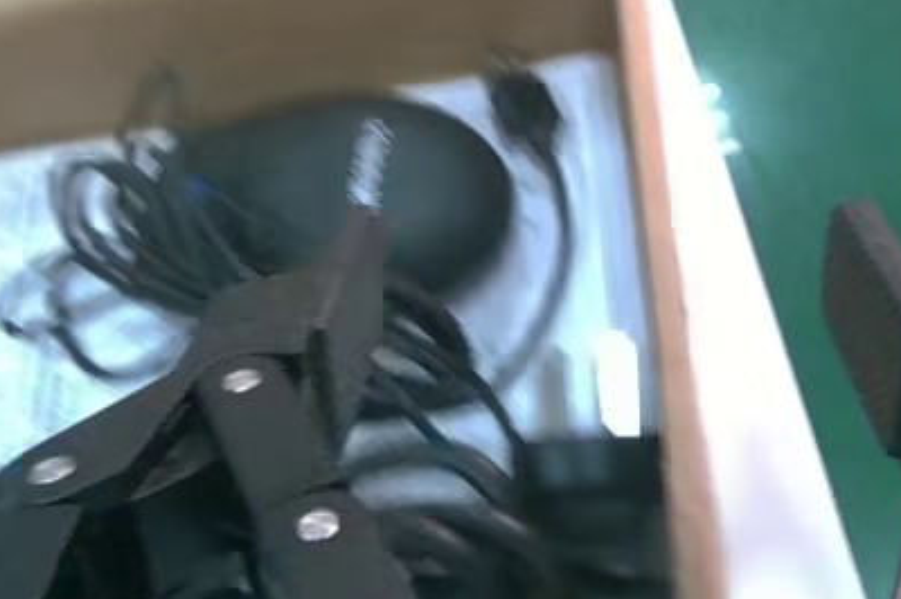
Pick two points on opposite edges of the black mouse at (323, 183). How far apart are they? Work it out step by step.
Actual size ~ 8.5 cm
Opposite edges: (188, 166), (512, 208)
Size in pixels = sqrt((512 - 188)**2 + (208 - 166)**2) = 327 px
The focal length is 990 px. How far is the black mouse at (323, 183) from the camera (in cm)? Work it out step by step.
Distance from the camera = focal length * actual size / size in pixels = 990 * 8.5 / 327 = 25.7 cm
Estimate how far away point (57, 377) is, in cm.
26.7
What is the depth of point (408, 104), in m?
0.259
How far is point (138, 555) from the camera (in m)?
0.099
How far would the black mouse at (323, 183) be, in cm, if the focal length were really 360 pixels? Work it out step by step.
Distance from the camera = focal length * actual size / size in pixels = 360 * 8.5 / 327 = 9.4 cm
